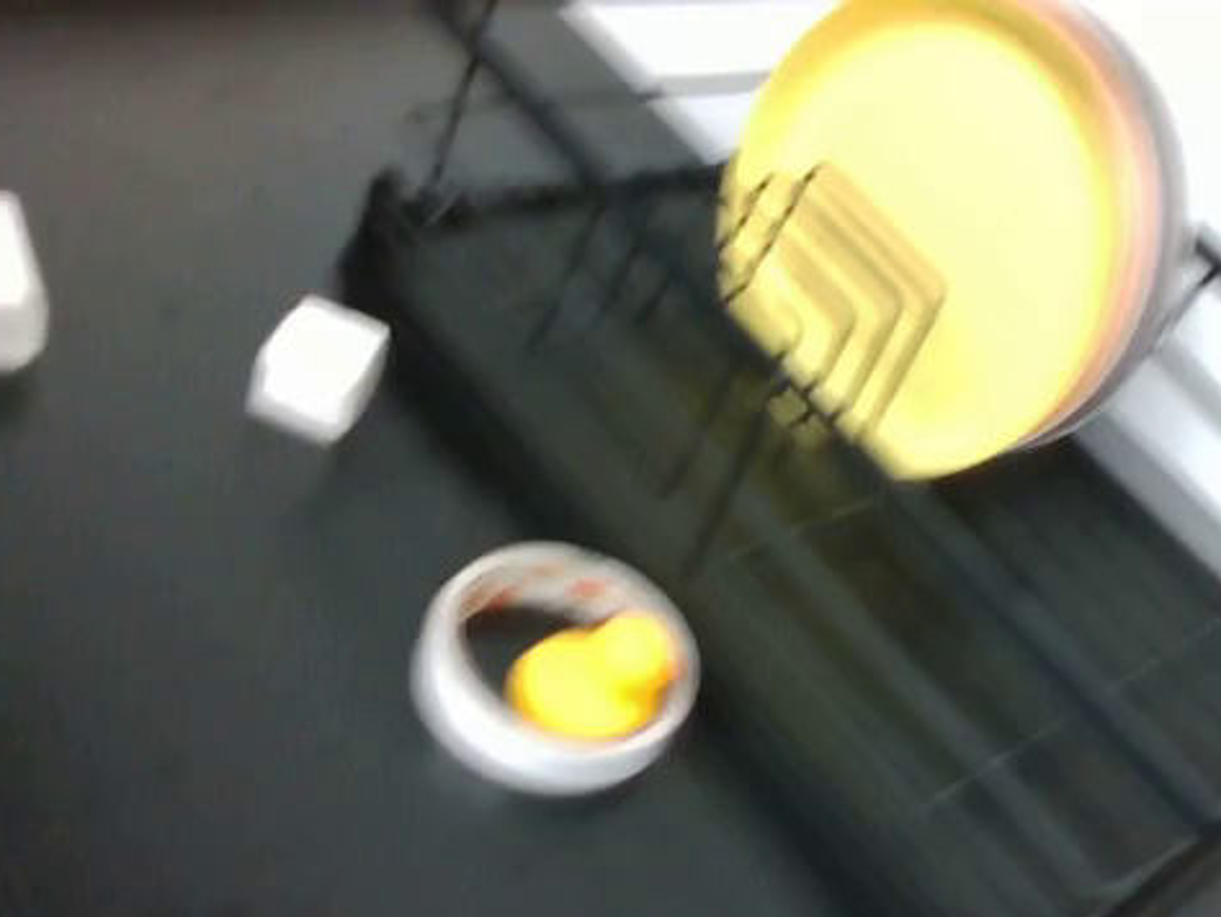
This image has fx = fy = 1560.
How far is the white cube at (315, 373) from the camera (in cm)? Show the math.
True size ≈ 5.2 cm
Edges: (289, 431), (346, 307)
Apparent size = √((346 − 289)² + (431 − 307)²) = 136 px
Distance from the camera = focal length × true size / apparent size = 1560 × 5.2 / 136 = 59.6 cm
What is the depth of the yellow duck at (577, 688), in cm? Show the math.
True size ≈ 5.7 cm
Edges: (514, 707), (675, 659)
Apparent size = √((675 − 514)² + (707 − 659)²) = 168 px
Distance from the camera = focal length × true size / apparent size = 1560 × 5.7 / 168 = 52.9 cm
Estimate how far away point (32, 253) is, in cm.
58.1
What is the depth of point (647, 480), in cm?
62.8
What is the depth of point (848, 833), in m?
0.56
